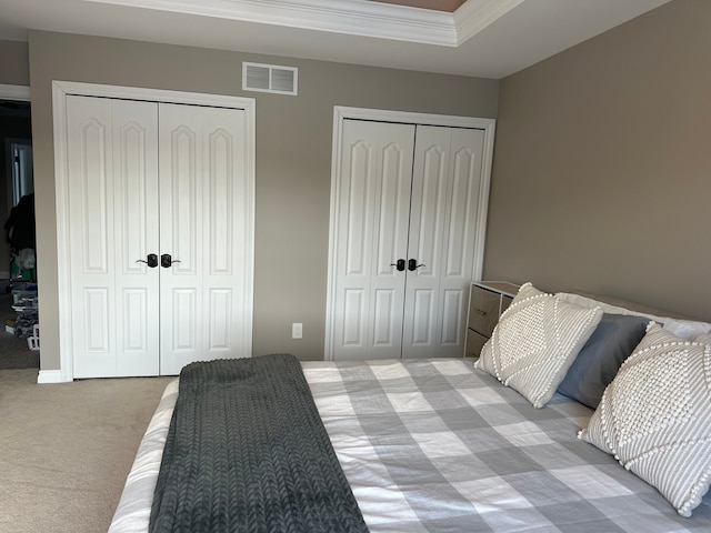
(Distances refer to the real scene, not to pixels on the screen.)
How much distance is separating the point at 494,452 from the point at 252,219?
2593mm

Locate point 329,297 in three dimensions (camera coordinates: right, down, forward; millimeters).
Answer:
(-211, 247, 3846)

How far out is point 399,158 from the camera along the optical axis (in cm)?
383

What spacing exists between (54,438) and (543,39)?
3.75m

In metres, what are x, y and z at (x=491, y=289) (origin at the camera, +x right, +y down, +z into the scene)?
(0.97, 0.16, 3.38)

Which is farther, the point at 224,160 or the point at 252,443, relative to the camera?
the point at 224,160

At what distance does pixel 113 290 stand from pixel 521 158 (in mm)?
3201

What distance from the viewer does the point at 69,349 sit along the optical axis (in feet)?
11.4

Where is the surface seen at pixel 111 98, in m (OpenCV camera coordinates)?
(-1.70, -1.17, 3.31)

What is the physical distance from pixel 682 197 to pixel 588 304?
2.23 ft

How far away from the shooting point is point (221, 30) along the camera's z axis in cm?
301

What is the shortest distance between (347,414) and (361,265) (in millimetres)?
2194

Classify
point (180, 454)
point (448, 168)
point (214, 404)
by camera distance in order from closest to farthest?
point (180, 454) → point (214, 404) → point (448, 168)

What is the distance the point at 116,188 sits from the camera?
3.40 metres

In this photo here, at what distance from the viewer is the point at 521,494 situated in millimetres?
1320

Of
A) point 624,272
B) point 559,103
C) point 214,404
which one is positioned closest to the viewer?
point 214,404

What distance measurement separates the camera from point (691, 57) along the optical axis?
2.25 m

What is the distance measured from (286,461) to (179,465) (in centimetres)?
30

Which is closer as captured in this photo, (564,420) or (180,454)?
(180,454)

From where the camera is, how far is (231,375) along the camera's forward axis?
2.01 m

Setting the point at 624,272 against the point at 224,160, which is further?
the point at 224,160

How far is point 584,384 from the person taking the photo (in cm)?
195

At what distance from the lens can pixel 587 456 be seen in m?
1.55
